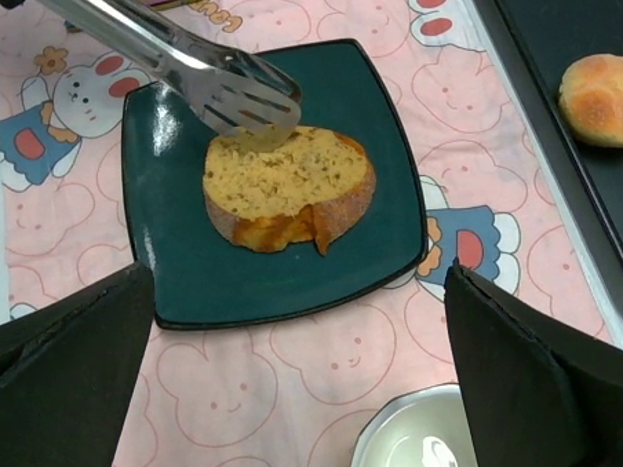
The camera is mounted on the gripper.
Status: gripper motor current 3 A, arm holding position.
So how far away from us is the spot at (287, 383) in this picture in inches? 12.8 inches.
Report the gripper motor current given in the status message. 3 A
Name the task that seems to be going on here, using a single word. Serving
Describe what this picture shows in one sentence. A pair of metal tongs reaches over a slice of bread on a dark green square plate, set on a pink tablecloth with cartoon rabbits, with a white dish and a dark tray holding a bun nearby and two black gripper fingers in the foreground.
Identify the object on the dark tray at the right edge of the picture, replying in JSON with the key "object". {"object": "bread bun"}
